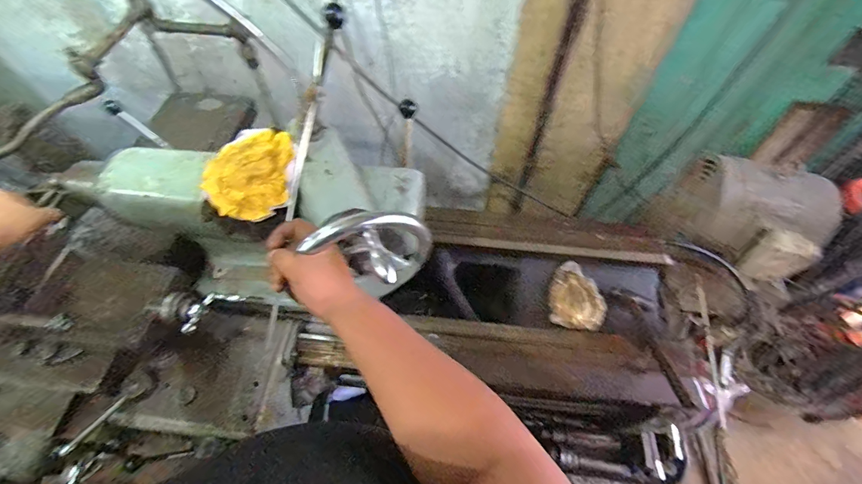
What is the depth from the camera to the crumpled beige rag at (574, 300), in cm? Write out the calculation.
Edge pixels: (574, 261), (574, 329)
True size across the line of sight ≈ 15.6 cm
Size in the image = 329 - 261 = 68 px
Focal length ≈ 390 px
Depth = focal length * true size / size in the image = 390 * 15.6 / 68 = 89.5 cm
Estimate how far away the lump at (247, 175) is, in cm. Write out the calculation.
Edge pixels: (201, 176), (290, 176)
True size across the line of sight ≈ 13.5 cm
Size in the image = 290 - 201 = 89 px
Depth = focal length * true size / size in the image = 390 * 13.5 / 89 = 59.2 cm
